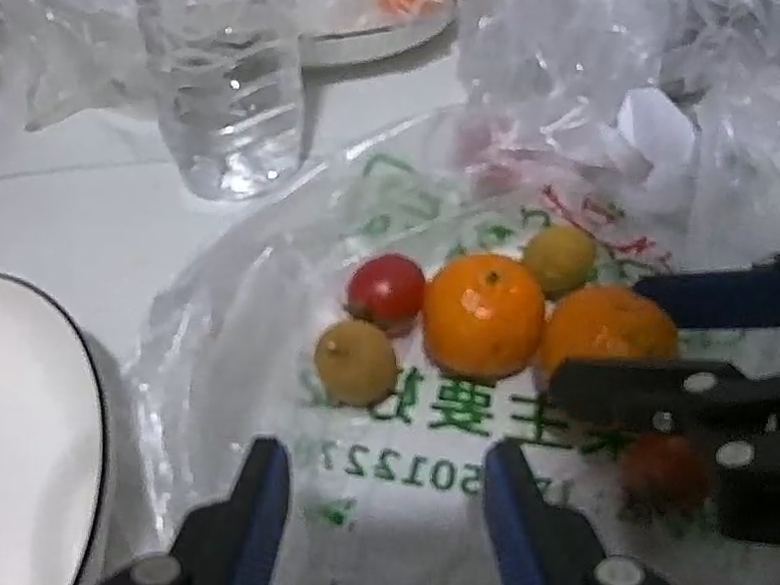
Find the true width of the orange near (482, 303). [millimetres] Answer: 38
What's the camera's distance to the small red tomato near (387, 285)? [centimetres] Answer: 20
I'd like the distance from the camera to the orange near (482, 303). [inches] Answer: 7
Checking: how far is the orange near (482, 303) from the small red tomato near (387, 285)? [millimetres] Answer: 33
